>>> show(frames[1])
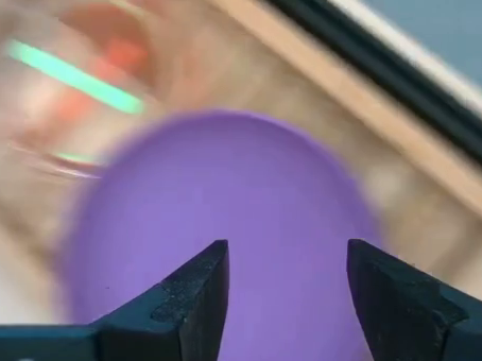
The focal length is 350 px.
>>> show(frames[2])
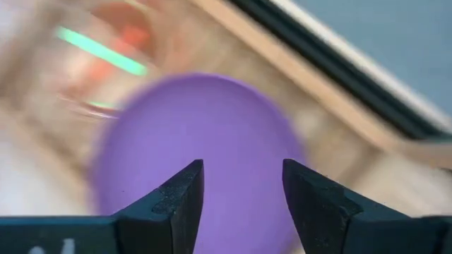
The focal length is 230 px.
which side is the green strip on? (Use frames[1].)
left

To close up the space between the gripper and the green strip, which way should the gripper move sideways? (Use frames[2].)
left

